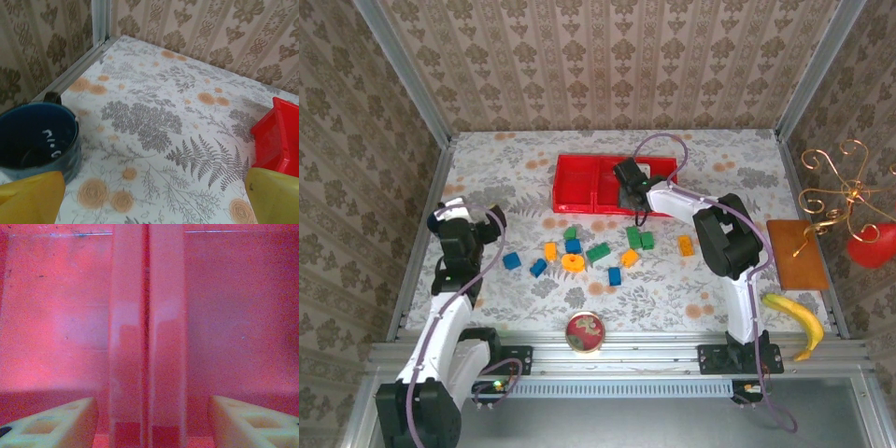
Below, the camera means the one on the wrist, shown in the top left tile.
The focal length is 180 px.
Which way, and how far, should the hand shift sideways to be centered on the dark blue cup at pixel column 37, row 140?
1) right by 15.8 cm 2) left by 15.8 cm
2
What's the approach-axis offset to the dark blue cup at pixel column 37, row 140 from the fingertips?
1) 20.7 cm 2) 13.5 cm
2
